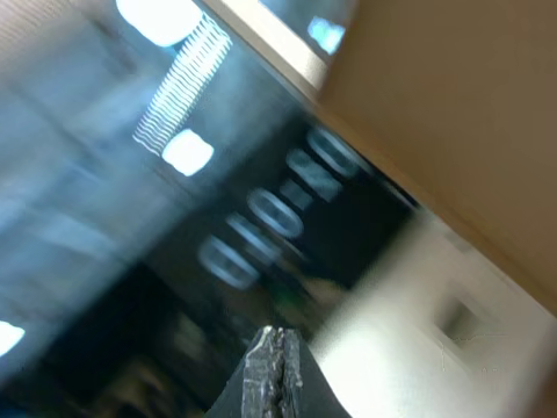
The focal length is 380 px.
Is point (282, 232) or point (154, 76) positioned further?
point (154, 76)

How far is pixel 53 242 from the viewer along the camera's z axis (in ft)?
8.014

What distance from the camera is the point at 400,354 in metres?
0.800

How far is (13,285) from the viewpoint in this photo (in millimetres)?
2308

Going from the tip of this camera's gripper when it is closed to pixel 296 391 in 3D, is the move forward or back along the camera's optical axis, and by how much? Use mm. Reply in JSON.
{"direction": "back", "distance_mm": 34}

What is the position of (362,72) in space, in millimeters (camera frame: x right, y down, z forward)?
(139, -224, 615)

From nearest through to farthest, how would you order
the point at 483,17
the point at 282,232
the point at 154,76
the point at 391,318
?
the point at 483,17 → the point at 391,318 → the point at 282,232 → the point at 154,76

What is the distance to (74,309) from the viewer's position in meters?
2.434

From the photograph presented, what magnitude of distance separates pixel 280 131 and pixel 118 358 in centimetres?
203.8

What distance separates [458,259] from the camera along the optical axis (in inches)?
34.32

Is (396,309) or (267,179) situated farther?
(267,179)

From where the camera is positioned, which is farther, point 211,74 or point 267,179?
point 211,74

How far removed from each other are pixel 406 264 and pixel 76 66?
6.653 ft

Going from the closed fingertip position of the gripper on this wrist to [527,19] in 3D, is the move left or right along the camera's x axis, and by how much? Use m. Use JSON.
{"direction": "right", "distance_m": 0.251}

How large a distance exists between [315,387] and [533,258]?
2.651 ft

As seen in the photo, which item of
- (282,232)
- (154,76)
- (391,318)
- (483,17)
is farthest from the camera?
(154,76)

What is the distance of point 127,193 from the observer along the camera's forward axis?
94.03 inches

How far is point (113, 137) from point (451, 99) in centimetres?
221.1

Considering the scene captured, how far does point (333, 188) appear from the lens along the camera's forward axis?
1039 mm

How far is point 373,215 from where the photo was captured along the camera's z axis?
0.966 m

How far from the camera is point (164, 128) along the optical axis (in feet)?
7.770

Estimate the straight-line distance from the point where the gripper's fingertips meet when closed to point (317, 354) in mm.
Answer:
734

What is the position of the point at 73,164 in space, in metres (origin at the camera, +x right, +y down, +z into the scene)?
(-1.233, -0.270, 2.269)

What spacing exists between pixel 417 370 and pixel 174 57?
2.182 m

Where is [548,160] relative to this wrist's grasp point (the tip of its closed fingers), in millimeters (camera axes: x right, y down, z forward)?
(361, -99, 400)

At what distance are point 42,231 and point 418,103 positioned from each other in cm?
250.2

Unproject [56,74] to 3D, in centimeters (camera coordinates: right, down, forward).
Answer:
(-118.9, -71.9, 201.0)
